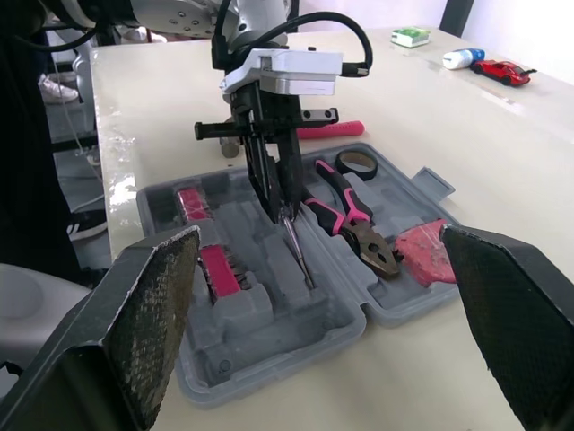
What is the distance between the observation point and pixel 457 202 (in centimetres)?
35.3

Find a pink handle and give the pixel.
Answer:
[333,132]

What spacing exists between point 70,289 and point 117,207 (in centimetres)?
14.0

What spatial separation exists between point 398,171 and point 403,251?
4.18 inches

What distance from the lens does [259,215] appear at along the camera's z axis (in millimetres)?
308

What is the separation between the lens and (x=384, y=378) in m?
0.218

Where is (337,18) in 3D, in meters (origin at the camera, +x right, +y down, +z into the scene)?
(0.033, -0.126, 0.228)

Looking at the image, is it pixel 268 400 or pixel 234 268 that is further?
pixel 234 268

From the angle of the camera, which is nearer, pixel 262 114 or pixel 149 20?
pixel 262 114

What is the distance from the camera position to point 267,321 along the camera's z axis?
0.766 feet

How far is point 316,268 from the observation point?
0.856ft

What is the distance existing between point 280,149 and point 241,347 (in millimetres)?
152

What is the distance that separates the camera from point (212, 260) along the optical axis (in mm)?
260

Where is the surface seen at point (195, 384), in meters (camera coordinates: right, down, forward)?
(-0.051, 0.095, 0.192)

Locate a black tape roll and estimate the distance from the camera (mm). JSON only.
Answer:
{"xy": [357, 161], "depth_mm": 371}

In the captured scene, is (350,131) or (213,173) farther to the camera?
(350,131)

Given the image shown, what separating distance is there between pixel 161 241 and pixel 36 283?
0.374 m

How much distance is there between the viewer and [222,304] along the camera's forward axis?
235mm

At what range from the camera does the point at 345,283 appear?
249 millimetres
